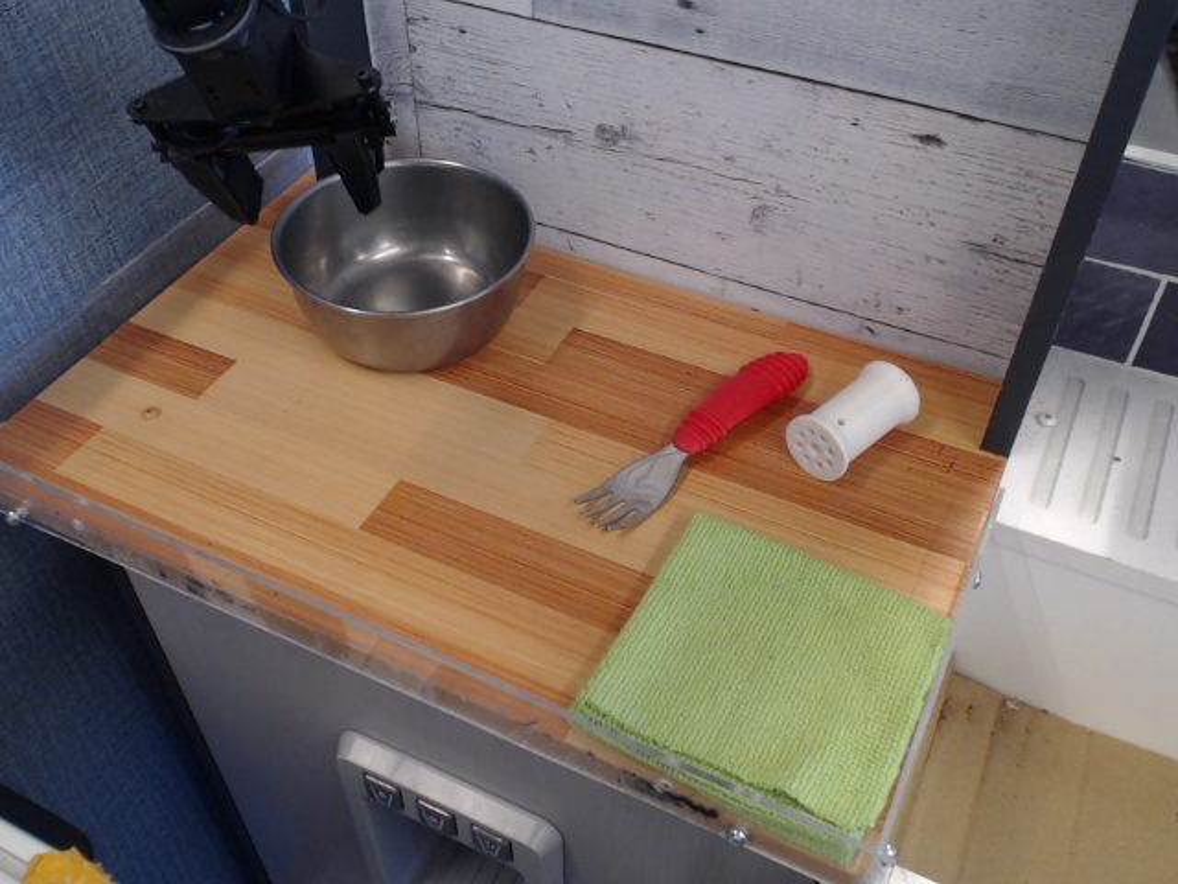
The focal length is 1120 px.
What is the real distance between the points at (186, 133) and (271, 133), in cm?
3.3
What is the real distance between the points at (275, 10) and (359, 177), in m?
0.071
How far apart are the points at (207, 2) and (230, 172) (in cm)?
10.1
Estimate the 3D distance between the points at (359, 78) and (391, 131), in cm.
2.5
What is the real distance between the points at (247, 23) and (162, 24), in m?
0.028
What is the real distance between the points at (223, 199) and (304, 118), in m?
0.054
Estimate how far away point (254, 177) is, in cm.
50.0
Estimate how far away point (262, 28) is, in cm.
41.6
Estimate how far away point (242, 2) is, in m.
0.396
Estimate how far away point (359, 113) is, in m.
0.446
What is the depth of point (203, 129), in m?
0.458
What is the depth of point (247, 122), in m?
0.433
